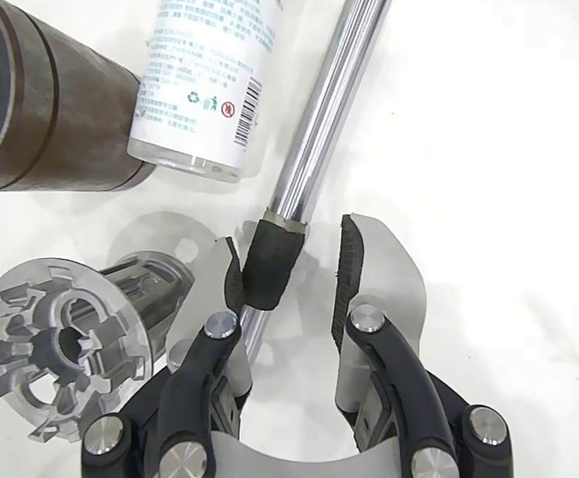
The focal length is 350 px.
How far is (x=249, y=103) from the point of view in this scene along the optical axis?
118mm

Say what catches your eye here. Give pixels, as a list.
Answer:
- bottle (225, 30)
- rod (331, 102)

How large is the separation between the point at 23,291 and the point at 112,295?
0.026 meters

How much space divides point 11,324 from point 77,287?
2.1 centimetres

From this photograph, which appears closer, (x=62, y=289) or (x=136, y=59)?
(x=62, y=289)

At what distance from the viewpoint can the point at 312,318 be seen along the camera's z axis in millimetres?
154

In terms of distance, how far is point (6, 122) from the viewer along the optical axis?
0.279 feet

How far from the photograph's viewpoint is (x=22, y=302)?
10.4cm

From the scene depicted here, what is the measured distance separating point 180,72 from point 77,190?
6.0 centimetres

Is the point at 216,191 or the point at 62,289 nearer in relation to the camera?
the point at 62,289

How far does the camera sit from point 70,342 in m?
0.108

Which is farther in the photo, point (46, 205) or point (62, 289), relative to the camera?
point (46, 205)

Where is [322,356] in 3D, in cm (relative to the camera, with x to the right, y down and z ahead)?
(1.3, 5.4, 15.5)

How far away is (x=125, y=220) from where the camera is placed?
0.161 m

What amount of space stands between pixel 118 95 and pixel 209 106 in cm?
3.3

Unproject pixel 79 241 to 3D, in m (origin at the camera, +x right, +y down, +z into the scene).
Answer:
(-0.097, 0.002, 0.165)

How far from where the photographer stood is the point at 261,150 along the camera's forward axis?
0.484 ft

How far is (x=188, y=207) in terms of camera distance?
15.6 centimetres
